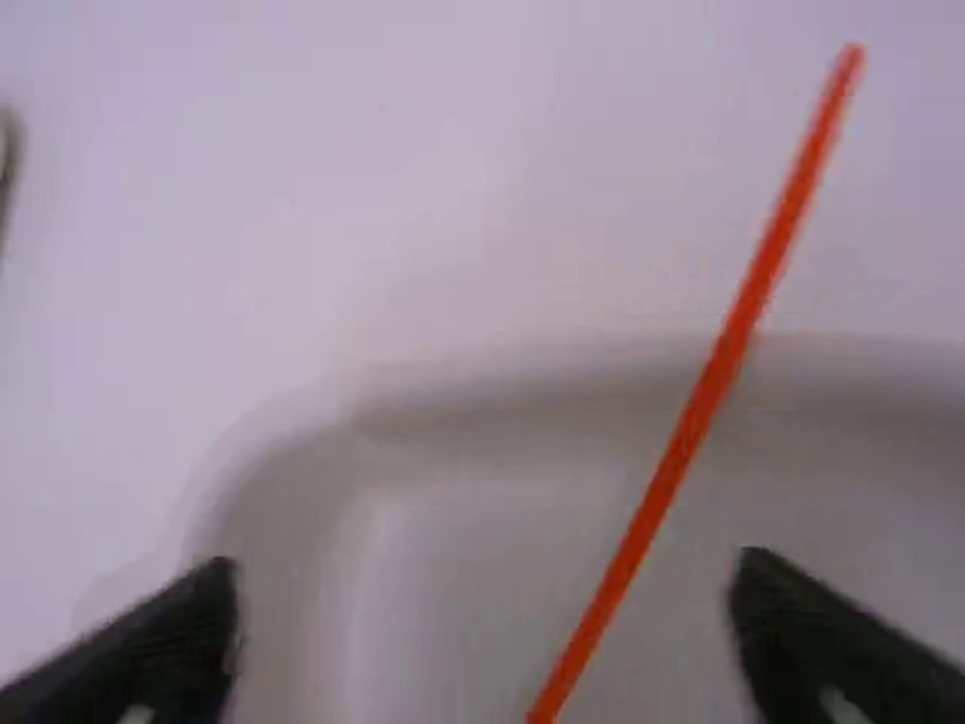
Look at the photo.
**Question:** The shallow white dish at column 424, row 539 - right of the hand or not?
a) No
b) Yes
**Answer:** a

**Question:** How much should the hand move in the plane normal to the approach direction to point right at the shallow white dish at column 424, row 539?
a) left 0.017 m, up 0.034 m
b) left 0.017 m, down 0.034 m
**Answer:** b

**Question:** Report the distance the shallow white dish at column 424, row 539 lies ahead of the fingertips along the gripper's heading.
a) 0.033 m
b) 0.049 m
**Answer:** b

